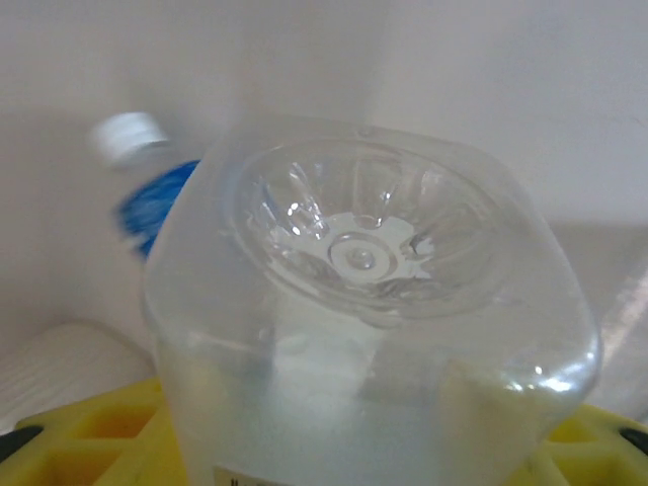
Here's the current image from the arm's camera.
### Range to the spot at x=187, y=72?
roughly 0.229 m

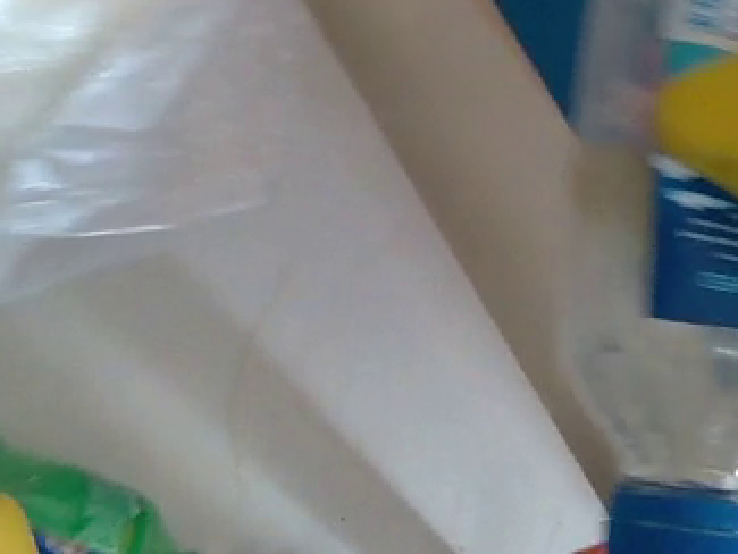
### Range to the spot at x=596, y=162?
roughly 0.190 m

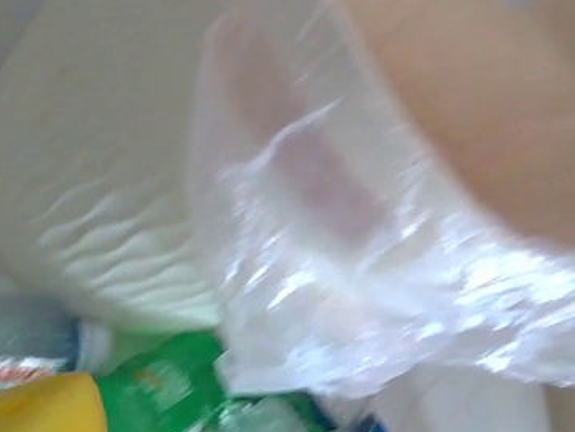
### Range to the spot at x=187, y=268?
roughly 0.276 m

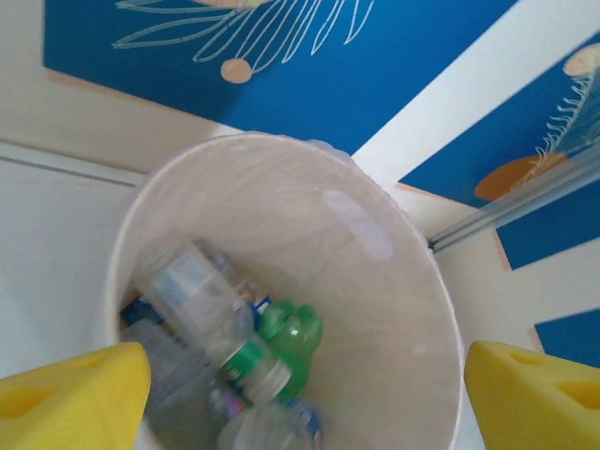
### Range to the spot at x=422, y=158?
roughly 0.619 m

